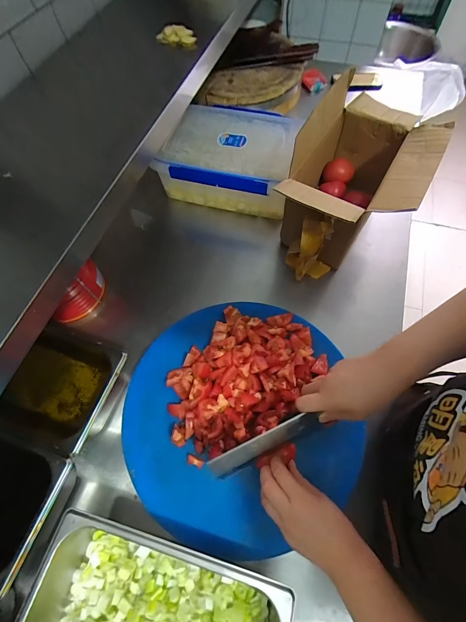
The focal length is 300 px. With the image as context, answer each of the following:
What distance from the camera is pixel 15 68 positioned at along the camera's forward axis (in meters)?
0.537

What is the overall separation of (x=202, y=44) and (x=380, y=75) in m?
0.649

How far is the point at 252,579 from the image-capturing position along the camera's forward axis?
37.0 centimetres

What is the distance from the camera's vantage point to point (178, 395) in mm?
526

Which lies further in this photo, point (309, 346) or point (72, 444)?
point (309, 346)

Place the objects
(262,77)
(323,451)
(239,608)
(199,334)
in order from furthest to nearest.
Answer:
1. (262,77)
2. (199,334)
3. (323,451)
4. (239,608)

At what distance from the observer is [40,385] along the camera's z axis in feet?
1.915

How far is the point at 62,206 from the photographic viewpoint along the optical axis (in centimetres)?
70.5

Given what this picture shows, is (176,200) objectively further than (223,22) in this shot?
No

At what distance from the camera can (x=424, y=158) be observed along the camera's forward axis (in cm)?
54.1

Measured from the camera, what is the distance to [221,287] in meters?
0.678

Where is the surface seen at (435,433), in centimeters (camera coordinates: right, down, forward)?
(22.0, 13.3, 32.2)

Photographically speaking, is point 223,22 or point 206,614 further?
point 223,22

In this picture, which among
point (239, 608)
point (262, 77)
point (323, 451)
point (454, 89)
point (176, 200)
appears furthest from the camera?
point (454, 89)

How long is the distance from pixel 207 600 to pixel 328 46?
5.403 ft

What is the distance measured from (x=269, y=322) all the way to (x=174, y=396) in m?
0.224

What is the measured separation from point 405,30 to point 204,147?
171.6 centimetres

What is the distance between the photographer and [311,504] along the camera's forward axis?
355mm

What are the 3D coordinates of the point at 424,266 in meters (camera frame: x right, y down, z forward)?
(1.056, -0.247, 1.632)

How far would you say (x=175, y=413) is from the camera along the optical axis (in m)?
0.510

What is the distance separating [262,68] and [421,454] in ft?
3.428

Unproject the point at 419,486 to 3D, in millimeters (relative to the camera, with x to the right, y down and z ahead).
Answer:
(180, 170, 286)

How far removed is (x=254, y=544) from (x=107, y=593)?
8.82 inches
